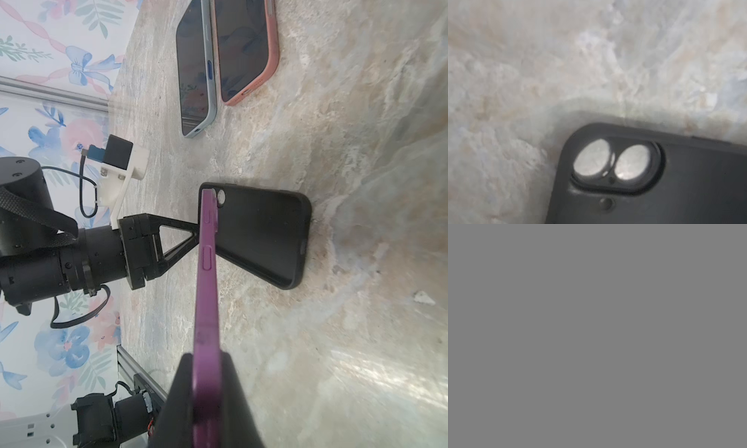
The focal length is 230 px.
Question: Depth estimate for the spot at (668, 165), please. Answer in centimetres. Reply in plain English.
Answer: I'd estimate 10.4 centimetres.

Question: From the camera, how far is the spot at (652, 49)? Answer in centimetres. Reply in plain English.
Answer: I'd say 9.1 centimetres.

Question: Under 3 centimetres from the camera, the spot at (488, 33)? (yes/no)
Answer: no

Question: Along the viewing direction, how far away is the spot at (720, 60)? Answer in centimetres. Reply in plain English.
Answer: Depth: 10.4 centimetres.

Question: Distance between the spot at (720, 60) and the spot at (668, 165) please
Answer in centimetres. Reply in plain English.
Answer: roughly 4.2 centimetres

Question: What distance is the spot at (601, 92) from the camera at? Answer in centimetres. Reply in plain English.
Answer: That's 8.7 centimetres.

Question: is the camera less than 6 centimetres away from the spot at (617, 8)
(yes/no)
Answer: no

